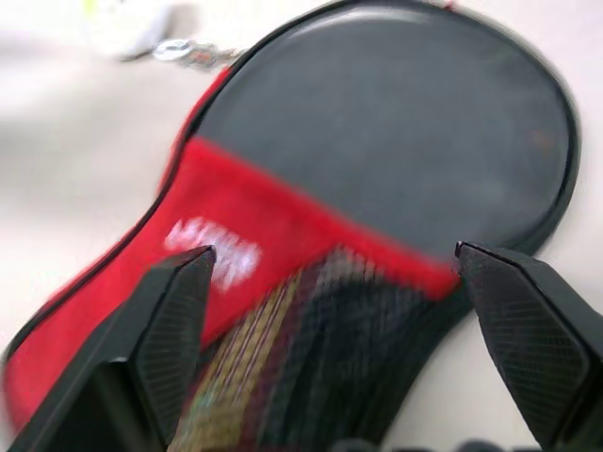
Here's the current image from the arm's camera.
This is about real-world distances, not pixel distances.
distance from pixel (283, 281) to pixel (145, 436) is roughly 8.1 centimetres
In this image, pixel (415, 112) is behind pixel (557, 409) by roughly 12.3 centimetres.
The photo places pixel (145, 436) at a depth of 6.4 centimetres.
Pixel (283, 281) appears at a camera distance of 14.0 centimetres.
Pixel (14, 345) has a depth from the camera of 15.1 centimetres.
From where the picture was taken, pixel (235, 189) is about 16.3 centimetres away.
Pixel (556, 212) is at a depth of 15.5 centimetres.
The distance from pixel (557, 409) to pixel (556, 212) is 11.7 centimetres.
